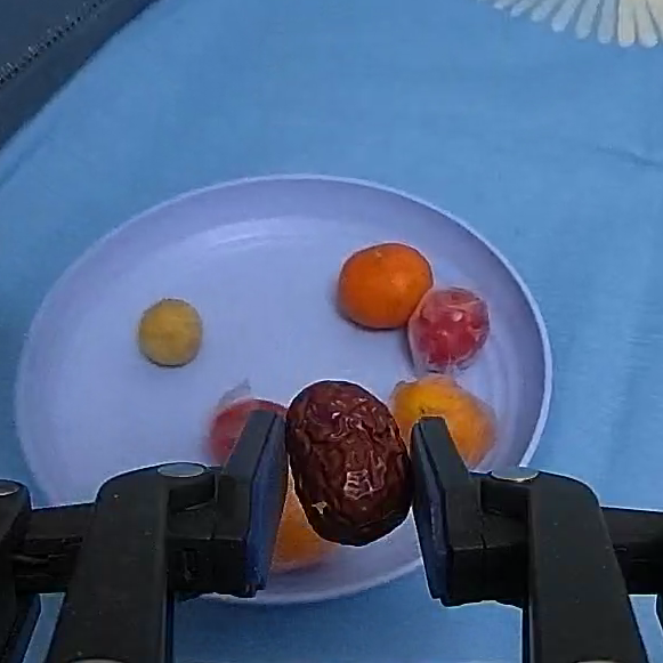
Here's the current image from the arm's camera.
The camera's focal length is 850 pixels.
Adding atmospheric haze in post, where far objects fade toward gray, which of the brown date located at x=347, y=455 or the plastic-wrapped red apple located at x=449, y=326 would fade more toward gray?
The plastic-wrapped red apple
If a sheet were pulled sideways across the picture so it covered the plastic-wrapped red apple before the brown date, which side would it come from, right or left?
Right
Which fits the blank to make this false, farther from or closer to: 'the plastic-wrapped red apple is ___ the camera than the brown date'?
Closer to
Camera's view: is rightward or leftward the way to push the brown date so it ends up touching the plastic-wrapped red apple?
Rightward
